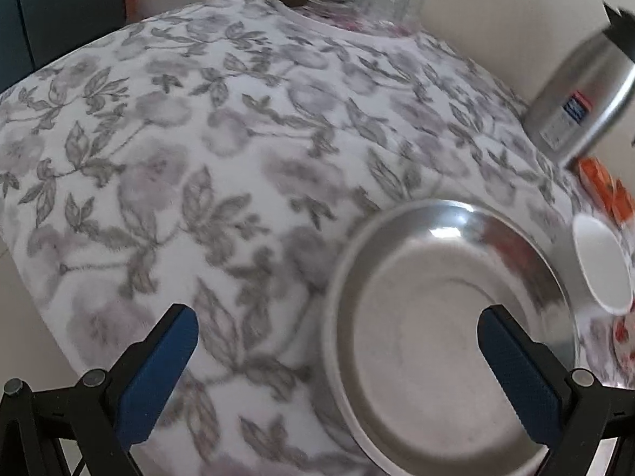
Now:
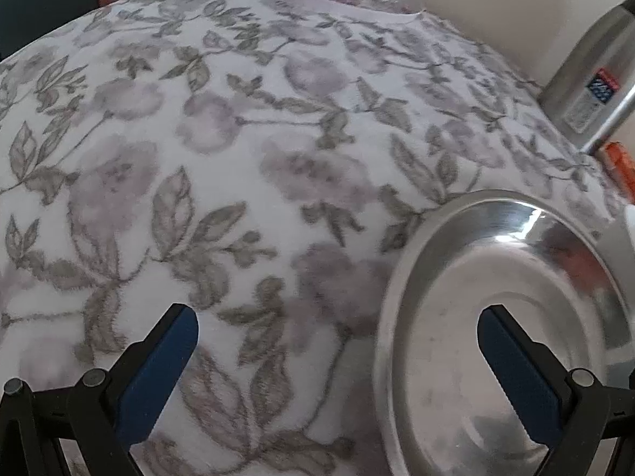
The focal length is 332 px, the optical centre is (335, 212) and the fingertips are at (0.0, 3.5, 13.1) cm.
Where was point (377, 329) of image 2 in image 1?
[325, 300]
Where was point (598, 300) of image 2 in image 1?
[540, 295]
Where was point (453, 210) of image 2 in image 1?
[400, 210]
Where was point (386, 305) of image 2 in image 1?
[332, 283]
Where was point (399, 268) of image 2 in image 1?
[344, 254]
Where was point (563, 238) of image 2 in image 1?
[509, 239]
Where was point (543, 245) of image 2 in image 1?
[491, 244]
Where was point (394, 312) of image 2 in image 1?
[338, 289]
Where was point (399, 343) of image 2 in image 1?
[346, 309]
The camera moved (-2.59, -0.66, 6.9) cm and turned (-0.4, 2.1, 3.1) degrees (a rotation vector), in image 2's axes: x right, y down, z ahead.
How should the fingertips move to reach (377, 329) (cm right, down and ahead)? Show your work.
Same point in image 1: (325, 300)
Lens distortion: small
Corrected for the turn = (325, 300) rotated by (0.4, -2.1, -3.1) degrees = (318, 298)
Disparity in x = 318 - 377 = -59 px
Pixels from centre = 318 - 335 = -17 px
Depth = (focal length · move right - pixels from centre · move ahead) / disparity = (332 · (-2.59) - (-17) · 6.9) / (-59) = (-859.88 - (-117.3)) / (-59) = -742.58 / (-59) = 12.6 cm
Right of the camera ≈ 1.7 cm
Down from the camera ≈ 4.7 cm
Offset = (right, down, depth) - fingertips = (1.7, 4.7, 12.6) - (0.0, 3.5, 13.1) = (1.7, 1.2, -0.5) cm
Between the fingers? maybe
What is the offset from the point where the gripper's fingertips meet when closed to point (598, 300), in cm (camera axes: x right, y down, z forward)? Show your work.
Same point in image 1: (540, 295)
Lens distortion: too large to triangulate
Depth by eye ≈ 19.9 cm
Right of the camera ≈ 21.3 cm
Down from the camera ≈ 7.1 cm
Offset = (right, down, depth) - fingertips = (21.3, 7.1, 19.9) - (0.0, 3.5, 13.1) = (21.3, 3.6, 6.8) cm
Between the fingers? no
